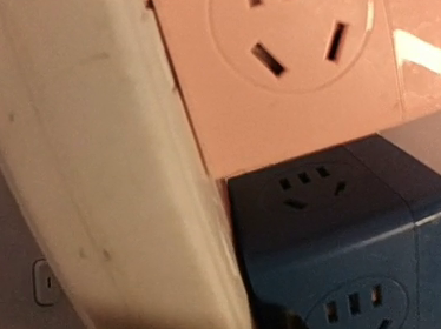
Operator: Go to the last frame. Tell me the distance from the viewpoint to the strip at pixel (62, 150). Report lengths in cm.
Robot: 5.4 centimetres
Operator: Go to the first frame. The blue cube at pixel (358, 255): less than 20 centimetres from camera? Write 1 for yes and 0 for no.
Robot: 1
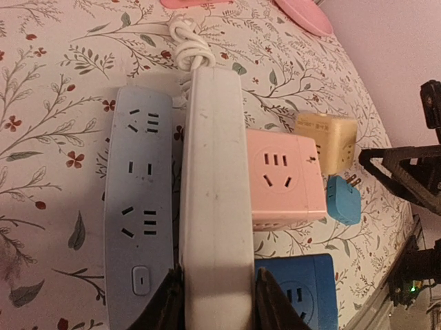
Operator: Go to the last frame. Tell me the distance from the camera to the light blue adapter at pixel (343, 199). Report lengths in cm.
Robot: 26.6 centimetres
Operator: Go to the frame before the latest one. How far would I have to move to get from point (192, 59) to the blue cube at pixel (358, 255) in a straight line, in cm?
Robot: 5.9 centimetres
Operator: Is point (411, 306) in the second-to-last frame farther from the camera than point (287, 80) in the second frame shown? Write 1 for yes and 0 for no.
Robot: 0
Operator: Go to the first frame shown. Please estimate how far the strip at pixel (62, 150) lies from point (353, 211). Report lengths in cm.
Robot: 7.0 centimetres
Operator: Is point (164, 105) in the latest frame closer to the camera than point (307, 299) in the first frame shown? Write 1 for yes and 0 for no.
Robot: 0
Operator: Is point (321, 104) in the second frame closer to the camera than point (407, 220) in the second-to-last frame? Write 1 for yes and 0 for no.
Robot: 0
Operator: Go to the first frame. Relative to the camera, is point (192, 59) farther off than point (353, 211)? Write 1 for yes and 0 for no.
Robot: 0
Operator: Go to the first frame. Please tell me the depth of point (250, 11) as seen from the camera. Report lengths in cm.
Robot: 6.1 centimetres
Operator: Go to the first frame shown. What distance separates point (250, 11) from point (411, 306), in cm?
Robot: 8.6 centimetres
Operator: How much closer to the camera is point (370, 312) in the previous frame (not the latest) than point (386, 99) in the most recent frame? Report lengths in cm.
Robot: 42.0 centimetres
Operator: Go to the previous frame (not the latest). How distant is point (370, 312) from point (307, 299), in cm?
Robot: 2.0 centimetres
